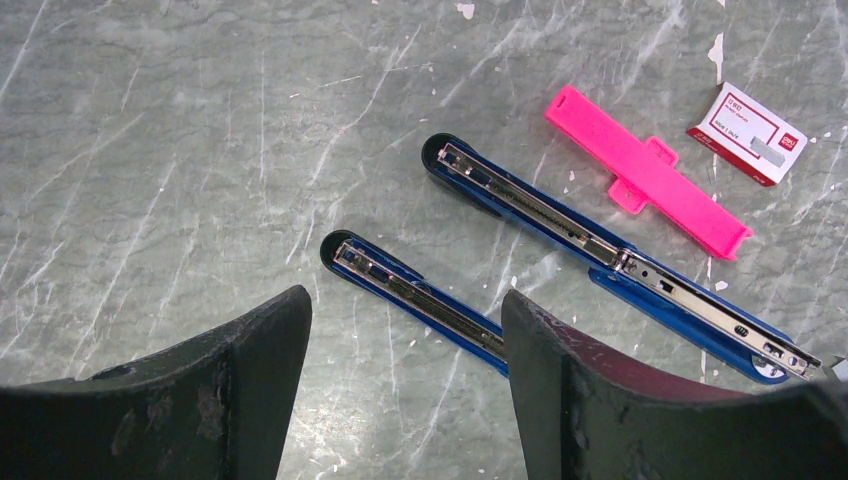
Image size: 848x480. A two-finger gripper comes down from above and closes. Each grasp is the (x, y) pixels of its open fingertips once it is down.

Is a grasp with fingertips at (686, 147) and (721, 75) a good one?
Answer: Yes

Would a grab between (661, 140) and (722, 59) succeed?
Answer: No

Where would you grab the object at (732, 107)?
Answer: [[717, 172], [765, 100]]

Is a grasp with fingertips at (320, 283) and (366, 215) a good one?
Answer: No

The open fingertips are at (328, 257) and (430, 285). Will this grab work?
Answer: No

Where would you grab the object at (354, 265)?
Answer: [[396, 323], [433, 262]]

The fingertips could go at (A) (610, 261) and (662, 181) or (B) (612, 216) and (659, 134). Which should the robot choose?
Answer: B

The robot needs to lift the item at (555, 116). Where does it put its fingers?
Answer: [[607, 219], [671, 135]]

